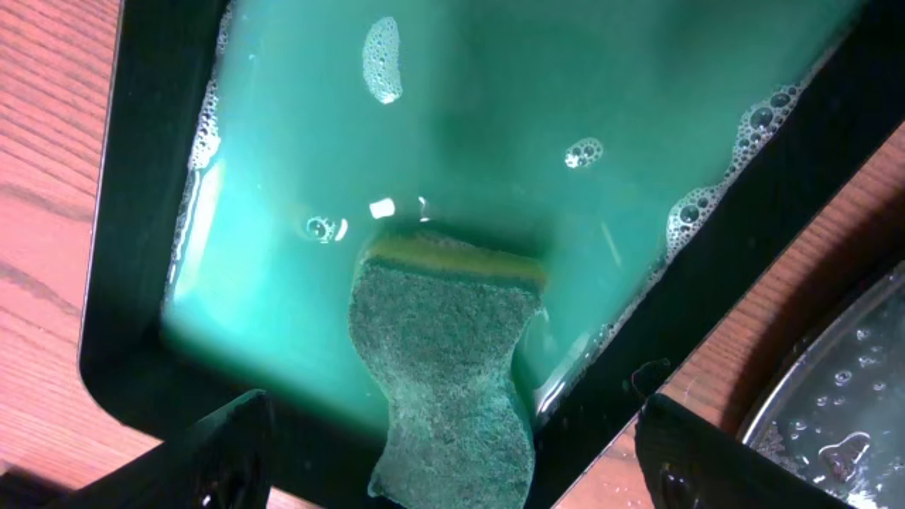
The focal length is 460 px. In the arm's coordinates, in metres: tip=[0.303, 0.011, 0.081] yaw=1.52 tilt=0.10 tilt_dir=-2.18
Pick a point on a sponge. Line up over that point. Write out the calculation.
Sponge: pixel (446, 355)
Spot straight below the gripper: (469, 282)
Offset right in the image ≈ -0.008 m
Offset up in the image ≈ -0.028 m
Image right, in the arm's axes = (cos(yaw), sin(yaw)) = (cos(1.52), sin(1.52)) = (0.051, 0.999)
Image up, in the arm's axes = (-sin(yaw), cos(yaw)) = (-0.999, 0.051)
Move = offset right · image right + offset up · image up = -0.008 · (0.051, 0.999) + (-0.028) · (-0.999, 0.051) = (0.028, -0.009) m
Goal = tip + move = (0.303, 0.011) + (0.028, -0.009) = (0.331, 0.002) m
Distance to move = √(0.028² + (-0.009)²) = 0.029 m
Lined up already (within 0.02 m)? 0.029 ≥ 0.02, so no
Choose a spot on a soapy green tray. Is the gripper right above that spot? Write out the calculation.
Soapy green tray: pixel (143, 212)
Spot straight below the gripper: (469, 282)
Offset right in the image ≈ -0.120 m
Offset up in the image ≈ 0.016 m
Image right, in the arm's axes = (cos(yaw), sin(yaw)) = (cos(1.52), sin(1.52)) = (0.051, 0.999)
Image up, in the arm's axes = (-sin(yaw), cos(yaw)) = (-0.999, 0.051)
Move = offset right · image right + offset up · image up = -0.120 · (0.051, 0.999) + 0.016 · (-0.999, 0.051) = (-0.022, -0.119) m
Goal = tip + move = (0.303, 0.011) + (-0.022, -0.119) = (0.281, -0.108) m
Distance to move = √((-0.022)² + (-0.119)²) = 0.121 m
Lined up (within 0.02 m)? 0.121 ≥ 0.02, so no
